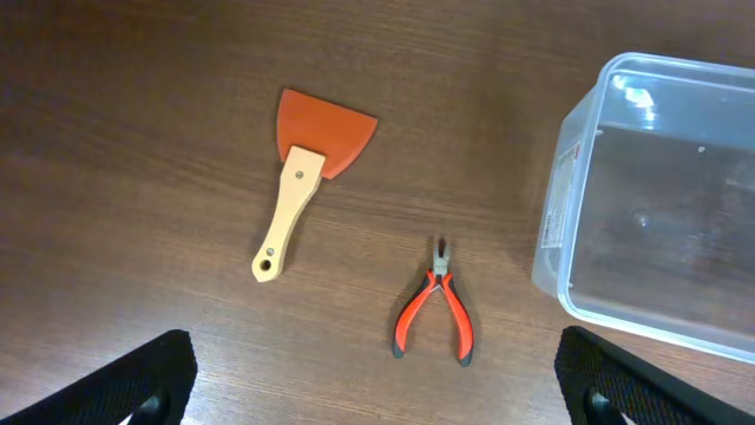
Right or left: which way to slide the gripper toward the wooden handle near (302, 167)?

left

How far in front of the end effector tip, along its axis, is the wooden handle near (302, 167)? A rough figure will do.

around 11in

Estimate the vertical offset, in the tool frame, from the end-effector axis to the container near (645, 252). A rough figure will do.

down 4in

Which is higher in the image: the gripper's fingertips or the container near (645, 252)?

the container near (645, 252)

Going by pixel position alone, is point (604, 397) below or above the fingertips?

below

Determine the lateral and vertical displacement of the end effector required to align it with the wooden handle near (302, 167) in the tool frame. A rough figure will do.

left 3in, down 2in

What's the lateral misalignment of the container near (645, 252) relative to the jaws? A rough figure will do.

right 9in

